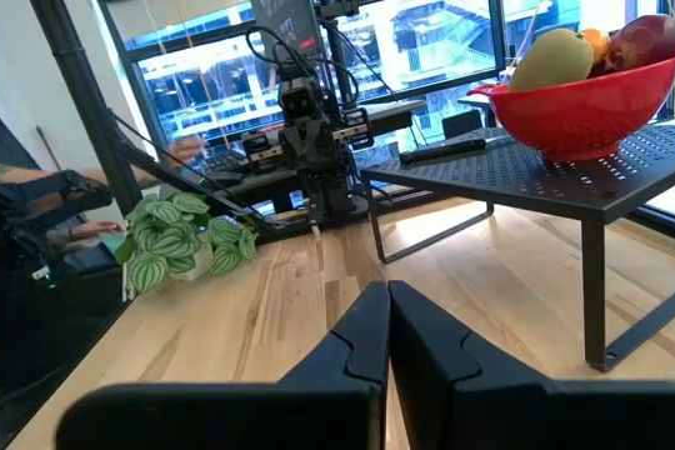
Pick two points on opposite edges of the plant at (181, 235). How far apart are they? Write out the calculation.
Real size ≈ 18.6 cm
Endpoints: (117, 250), (235, 224)
Size in the image = sqrt((235 - 117)^2 + (250 - 224)^2) = 121 px
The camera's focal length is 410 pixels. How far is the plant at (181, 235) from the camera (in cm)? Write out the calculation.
Depth = focal length * real size / size in the image = 410 * 18.6 / 121 = 63.0 cm
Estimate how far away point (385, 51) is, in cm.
370.7
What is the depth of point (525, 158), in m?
0.414
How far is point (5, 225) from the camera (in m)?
0.785
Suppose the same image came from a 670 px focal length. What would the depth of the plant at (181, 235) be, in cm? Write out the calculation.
Depth = focal length * real size / size in the image = 670 * 18.6 / 121 = 103.0 cm
